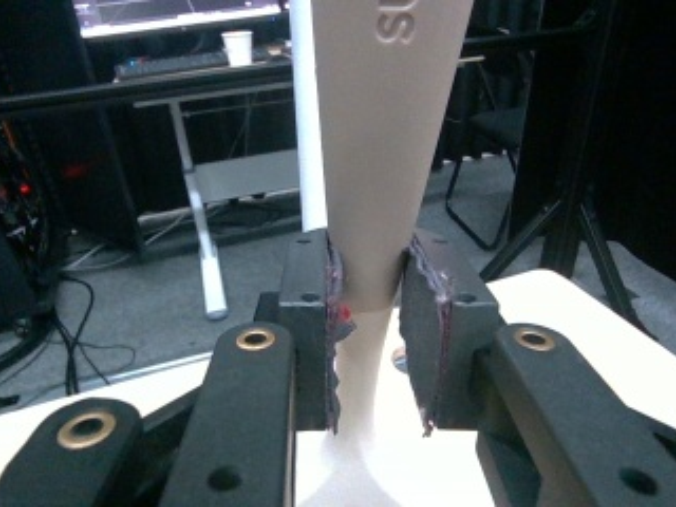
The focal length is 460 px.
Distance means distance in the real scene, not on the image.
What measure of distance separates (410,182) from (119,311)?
153.4cm

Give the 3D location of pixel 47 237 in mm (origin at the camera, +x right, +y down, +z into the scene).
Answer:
(-996, -54, 1526)

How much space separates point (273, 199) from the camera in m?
2.074

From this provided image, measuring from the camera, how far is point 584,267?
1.686 m

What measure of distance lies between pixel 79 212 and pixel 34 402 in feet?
2.562

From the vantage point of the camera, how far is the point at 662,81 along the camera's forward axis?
1.312 metres

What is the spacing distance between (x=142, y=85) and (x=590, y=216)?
1.309 m

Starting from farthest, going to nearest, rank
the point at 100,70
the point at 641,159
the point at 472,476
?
the point at 641,159 → the point at 100,70 → the point at 472,476

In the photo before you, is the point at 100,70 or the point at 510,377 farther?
the point at 100,70

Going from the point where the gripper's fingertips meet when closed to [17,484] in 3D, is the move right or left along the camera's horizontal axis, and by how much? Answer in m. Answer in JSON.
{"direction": "left", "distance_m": 0.041}

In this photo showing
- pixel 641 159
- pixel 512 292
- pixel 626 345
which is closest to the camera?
pixel 626 345

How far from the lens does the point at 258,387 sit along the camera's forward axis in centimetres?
6.0

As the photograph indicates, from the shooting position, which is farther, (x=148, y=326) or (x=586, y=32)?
(x=148, y=326)

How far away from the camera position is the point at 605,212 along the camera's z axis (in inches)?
62.89

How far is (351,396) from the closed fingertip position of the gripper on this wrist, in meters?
0.030

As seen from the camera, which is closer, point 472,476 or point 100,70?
point 472,476

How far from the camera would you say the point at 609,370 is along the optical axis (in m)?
0.471

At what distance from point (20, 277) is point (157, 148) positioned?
28.52 inches

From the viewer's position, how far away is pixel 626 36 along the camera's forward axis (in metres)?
1.194

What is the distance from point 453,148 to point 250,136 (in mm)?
1219

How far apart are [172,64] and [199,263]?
0.705 m

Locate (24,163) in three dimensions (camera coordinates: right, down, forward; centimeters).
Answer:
(-108.7, -31.1, 153.7)

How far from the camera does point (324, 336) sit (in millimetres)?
77

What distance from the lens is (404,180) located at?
0.079 m

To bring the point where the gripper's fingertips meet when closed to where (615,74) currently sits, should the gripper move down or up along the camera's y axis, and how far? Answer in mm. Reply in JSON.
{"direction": "up", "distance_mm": 483}

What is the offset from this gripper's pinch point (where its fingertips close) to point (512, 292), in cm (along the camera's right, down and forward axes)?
(21.3, 4.3, 47.3)

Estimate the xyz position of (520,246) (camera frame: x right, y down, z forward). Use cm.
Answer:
(59.7, -2.4, 151.3)
